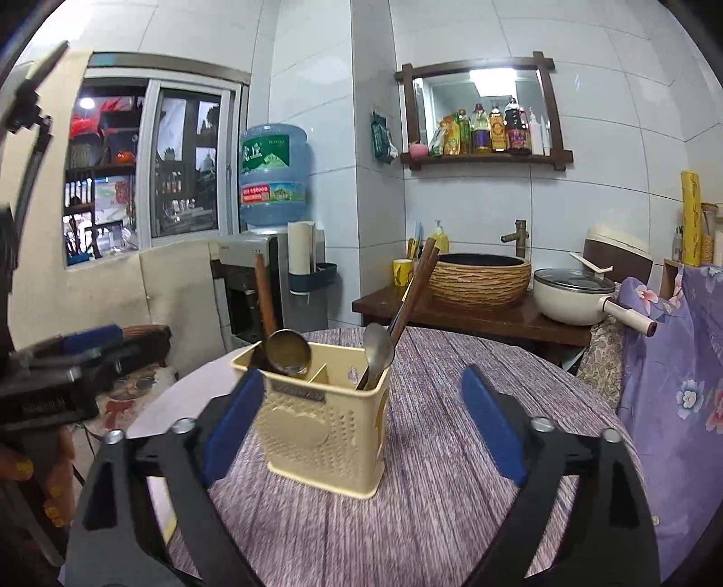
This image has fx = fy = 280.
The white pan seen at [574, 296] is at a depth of 57.3 cm.
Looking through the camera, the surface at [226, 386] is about 44.4 cm away.
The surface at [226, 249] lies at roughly 95.7 cm from the camera.
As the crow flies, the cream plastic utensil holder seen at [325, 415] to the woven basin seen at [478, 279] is 67.1 cm.
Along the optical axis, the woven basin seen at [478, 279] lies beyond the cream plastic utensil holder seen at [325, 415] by 54.4 cm.
